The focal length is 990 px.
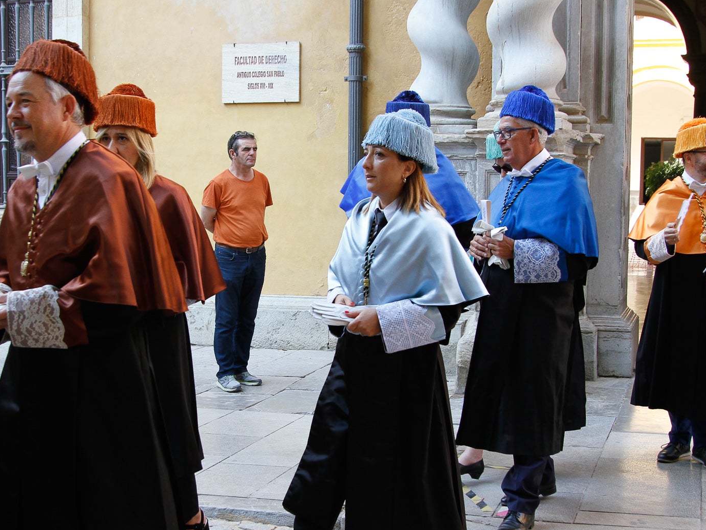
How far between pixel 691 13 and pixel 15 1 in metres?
12.3

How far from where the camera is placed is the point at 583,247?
4.50m

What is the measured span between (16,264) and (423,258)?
1386 millimetres

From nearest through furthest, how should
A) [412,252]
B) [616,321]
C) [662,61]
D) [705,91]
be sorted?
[412,252], [616,321], [705,91], [662,61]

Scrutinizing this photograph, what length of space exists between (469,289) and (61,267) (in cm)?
147

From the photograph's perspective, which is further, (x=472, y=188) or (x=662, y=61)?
(x=662, y=61)

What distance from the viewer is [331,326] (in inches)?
142

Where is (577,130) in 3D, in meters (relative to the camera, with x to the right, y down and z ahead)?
(1.78, -1.06, 7.99)

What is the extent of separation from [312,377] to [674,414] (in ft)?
10.8

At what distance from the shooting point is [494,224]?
480 cm

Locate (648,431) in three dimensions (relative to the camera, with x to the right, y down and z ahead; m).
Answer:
(1.87, 1.05, 6.34)

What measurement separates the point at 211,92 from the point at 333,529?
6028 mm

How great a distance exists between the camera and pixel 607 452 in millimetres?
5787

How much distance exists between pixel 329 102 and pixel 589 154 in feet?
8.41

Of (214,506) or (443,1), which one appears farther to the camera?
(443,1)

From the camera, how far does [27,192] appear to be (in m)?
2.82

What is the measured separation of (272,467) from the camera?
212 inches

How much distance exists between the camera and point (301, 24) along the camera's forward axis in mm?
9415

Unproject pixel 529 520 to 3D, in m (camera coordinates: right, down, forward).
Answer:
(0.77, 1.11, 4.32)

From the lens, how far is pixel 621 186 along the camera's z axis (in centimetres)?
840

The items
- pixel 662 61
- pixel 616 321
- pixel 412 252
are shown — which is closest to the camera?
pixel 412 252

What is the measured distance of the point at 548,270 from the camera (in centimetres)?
449

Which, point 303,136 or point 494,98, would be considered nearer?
point 494,98
